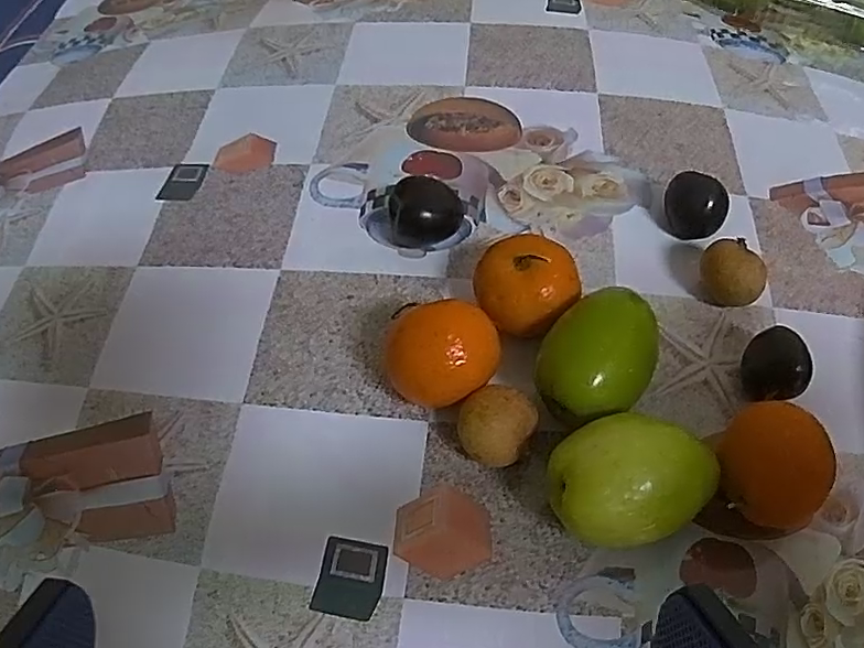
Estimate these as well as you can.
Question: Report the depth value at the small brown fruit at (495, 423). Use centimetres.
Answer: ~20.0cm.

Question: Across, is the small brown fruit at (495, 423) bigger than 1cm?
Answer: Yes.

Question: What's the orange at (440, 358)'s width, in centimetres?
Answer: ~3.7cm.

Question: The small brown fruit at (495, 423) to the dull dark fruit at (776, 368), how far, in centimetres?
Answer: ~10.3cm.

